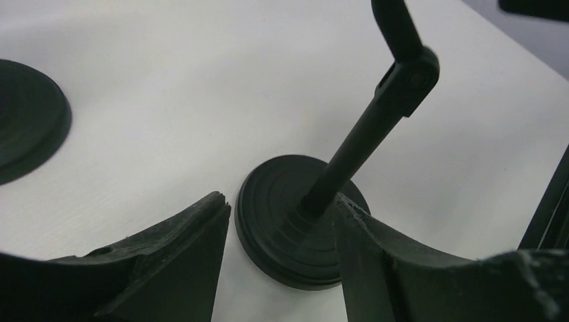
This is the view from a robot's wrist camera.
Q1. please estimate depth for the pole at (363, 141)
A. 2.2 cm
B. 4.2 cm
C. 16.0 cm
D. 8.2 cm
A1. C.

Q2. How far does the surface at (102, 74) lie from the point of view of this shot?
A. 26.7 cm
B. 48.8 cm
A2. A.

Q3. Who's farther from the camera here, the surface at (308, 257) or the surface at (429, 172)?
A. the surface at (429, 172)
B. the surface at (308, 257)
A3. A.

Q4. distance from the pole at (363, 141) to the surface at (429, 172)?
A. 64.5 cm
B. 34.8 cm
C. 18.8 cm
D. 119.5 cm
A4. C.

